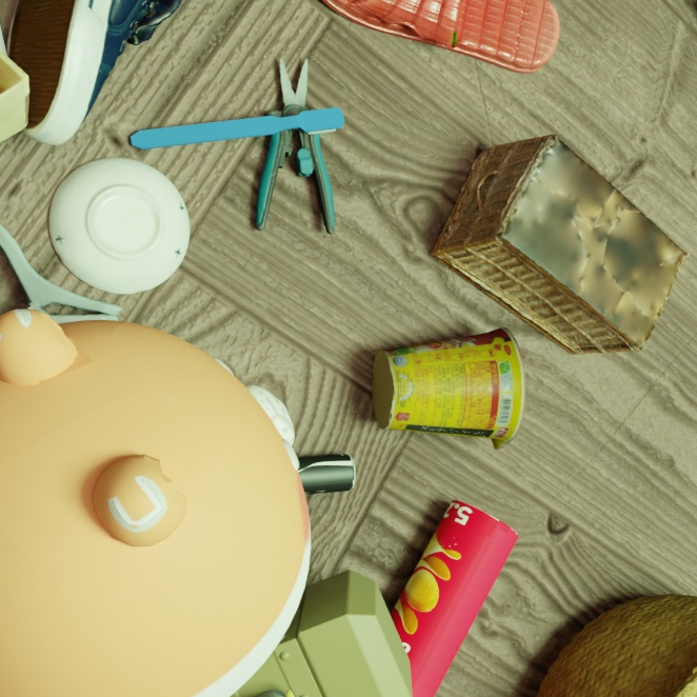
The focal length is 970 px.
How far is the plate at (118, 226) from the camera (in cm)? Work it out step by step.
Edges: (48, 225), (190, 225)
Actual size across the line of sight ≈ 10.7 cm
Apparent size = 190 − 48 = 142 px
Depth = focal length × actual size ÷ apparent size = 970 × 10.7 ÷ 142 = 73.1 cm
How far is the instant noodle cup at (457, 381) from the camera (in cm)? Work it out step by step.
Edges: (372, 388), (524, 388)
Actual size across the line of sight ≈ 13.0 cm
Apparent size = 524 − 372 = 152 px
Depth = focal length × actual size ÷ apparent size = 970 × 13.0 ÷ 152 = 83.0 cm
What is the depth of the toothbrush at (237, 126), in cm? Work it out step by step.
Edges: (130, 142), (345, 118)
Actual size across the line of sight ≈ 17.1 cm
Apparent size = √((345 − 130)² + (142 − 118)²) = 216 px
Depth = focal length × actual size ÷ apparent size = 970 × 17.1 ÷ 216 = 76.8 cm
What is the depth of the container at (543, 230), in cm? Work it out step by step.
Edges: (465, 177), (660, 311)
Actual size across the line of sight ≈ 21.1 cm
Apparent size = √((660 − 465)² + (311 − 177)²) = 237 px
Depth = focal length × actual size ÷ apparent size = 970 × 21.1 ÷ 237 = 86.4 cm
